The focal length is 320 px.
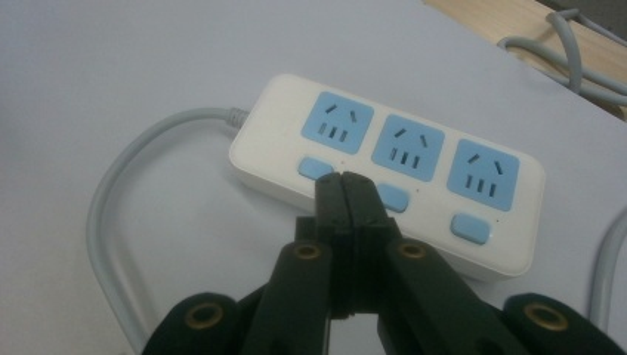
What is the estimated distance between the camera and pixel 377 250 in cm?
8.2

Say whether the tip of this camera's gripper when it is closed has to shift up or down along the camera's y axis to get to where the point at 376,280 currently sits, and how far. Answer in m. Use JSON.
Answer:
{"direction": "down", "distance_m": 0.019}

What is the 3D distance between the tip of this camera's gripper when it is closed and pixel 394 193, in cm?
6.4

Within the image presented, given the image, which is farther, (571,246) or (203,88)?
(203,88)

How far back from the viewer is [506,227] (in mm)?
162

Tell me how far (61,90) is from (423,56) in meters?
0.270

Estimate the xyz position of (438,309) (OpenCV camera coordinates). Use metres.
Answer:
(0.021, 0.023, 0.055)

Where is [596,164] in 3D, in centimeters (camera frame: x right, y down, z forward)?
(18.5, -0.8, 20.7)

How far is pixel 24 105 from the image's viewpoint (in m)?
0.228

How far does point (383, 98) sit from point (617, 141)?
0.157 metres

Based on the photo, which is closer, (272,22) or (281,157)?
(281,157)

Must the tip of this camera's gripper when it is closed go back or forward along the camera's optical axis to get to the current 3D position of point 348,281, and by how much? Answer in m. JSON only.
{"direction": "back", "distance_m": 0.031}

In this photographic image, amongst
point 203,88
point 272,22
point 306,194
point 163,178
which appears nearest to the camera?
point 306,194

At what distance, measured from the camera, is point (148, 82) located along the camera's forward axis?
0.773ft

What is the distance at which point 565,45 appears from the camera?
0.232 m

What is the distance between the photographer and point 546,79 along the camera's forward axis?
23.5 cm

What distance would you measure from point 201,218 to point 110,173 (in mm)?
67

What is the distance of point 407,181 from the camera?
0.172 m

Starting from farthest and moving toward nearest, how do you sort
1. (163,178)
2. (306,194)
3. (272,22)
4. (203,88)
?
(272,22) > (203,88) > (163,178) > (306,194)

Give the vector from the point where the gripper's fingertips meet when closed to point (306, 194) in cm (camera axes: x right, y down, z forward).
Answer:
(-1.2, 0.3, 5.8)

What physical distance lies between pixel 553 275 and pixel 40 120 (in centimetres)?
34.3

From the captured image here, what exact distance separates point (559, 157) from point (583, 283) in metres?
0.079

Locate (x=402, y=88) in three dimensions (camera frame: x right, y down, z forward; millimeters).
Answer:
(65, -65, 233)

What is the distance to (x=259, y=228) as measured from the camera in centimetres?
19.2

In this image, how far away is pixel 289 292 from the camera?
60mm

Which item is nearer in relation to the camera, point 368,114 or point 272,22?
point 368,114

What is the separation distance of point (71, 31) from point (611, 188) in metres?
0.404
